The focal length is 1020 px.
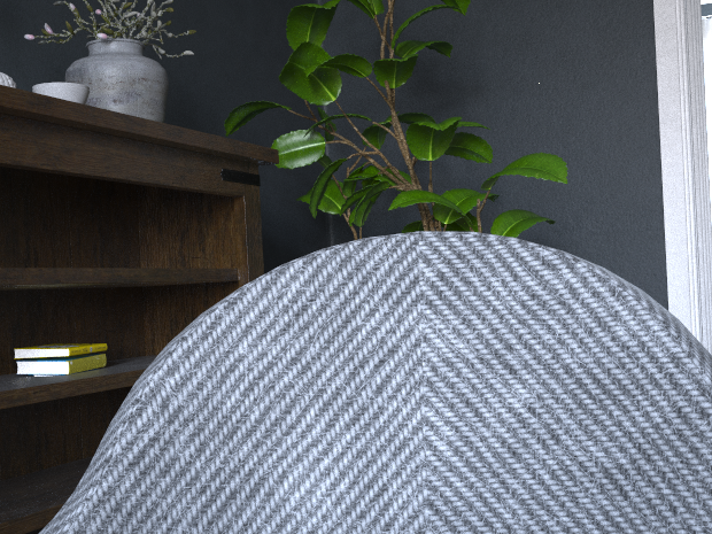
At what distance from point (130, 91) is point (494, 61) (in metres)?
1.90

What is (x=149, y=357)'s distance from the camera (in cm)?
283

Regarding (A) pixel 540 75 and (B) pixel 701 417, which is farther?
(A) pixel 540 75

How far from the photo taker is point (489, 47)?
398cm

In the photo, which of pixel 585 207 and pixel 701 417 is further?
pixel 585 207

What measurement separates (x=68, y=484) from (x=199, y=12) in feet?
5.72

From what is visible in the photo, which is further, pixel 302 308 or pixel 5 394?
pixel 5 394

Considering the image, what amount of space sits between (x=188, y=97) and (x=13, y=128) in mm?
1404

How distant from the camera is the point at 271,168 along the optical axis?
12.5 ft

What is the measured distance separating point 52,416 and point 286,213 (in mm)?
1545

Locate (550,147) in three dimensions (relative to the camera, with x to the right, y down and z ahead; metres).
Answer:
(0.75, -0.46, 3.89)

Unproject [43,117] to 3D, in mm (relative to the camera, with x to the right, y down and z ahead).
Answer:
(-600, -286, 2001)

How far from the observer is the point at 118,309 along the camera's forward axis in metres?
2.84

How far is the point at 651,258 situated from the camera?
12.3 ft

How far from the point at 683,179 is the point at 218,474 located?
3201 millimetres

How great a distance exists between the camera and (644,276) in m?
3.74

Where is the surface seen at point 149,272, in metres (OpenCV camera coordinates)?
(-0.48, 0.01, 2.39)

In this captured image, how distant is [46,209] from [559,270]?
205cm

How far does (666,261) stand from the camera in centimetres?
368

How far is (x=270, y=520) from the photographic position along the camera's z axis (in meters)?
0.78

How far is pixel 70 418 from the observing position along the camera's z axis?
8.63 feet

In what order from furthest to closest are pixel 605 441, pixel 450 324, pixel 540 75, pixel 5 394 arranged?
pixel 540 75
pixel 5 394
pixel 450 324
pixel 605 441

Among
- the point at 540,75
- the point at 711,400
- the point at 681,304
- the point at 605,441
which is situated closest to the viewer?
the point at 711,400
